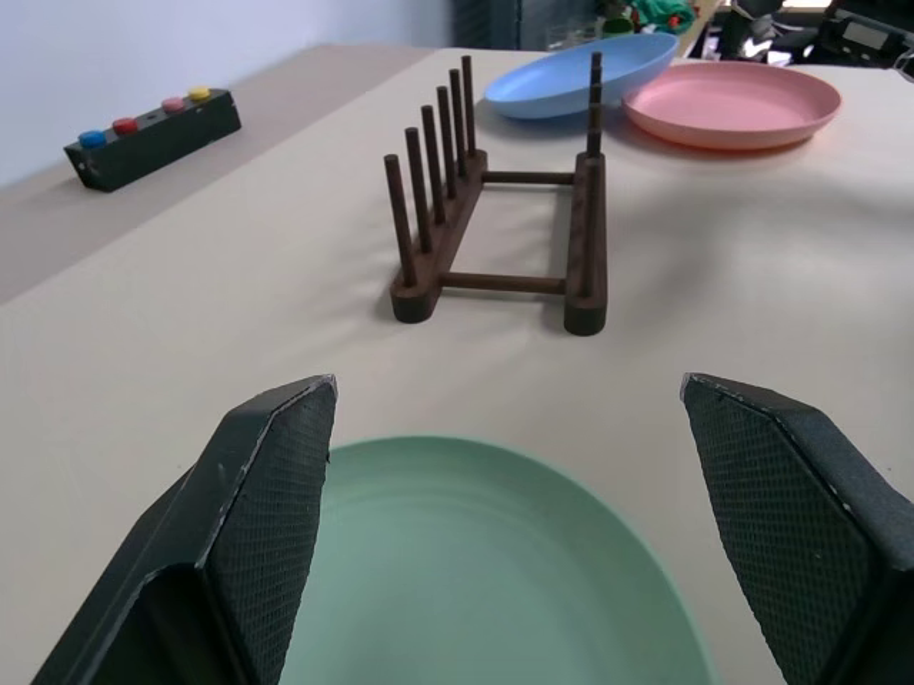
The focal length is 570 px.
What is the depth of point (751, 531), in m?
0.080
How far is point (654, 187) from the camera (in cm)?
43.9
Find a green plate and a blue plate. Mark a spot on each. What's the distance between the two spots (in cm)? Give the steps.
Green plate: at (467, 567), depth ≈ 20.7 cm
Blue plate: at (544, 77), depth ≈ 65.7 cm
Difference in the image plane ≈ 40.7 cm
Depth difference = 65.7 - 20.7 = 45.0 cm
Straight-line distance = sqrt(difference in the image plane^2 + depth difference^2) = sqrt(40.7^2 + 45.0^2) = 60.7 cm
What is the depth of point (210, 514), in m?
0.061
